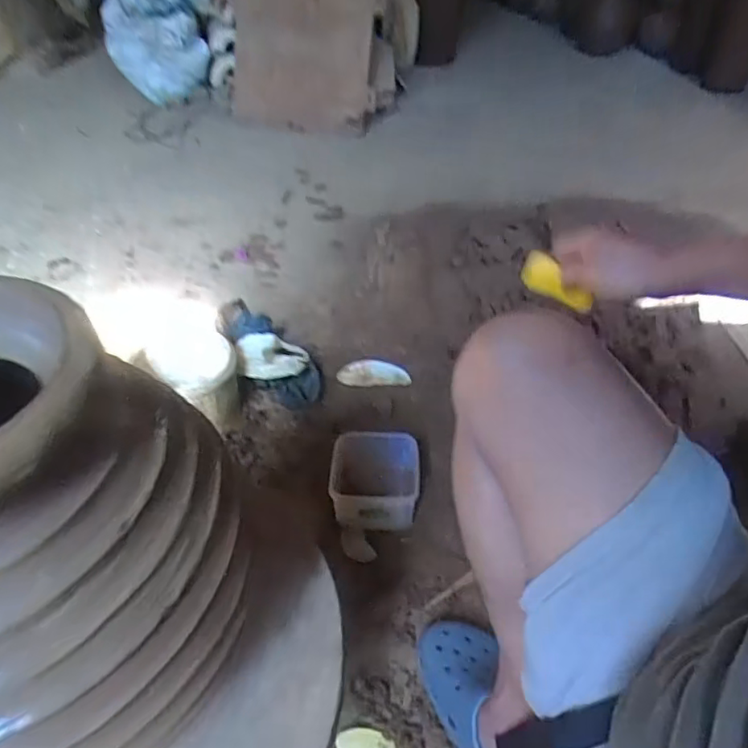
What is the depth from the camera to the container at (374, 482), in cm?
89.5
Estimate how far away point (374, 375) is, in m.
1.125
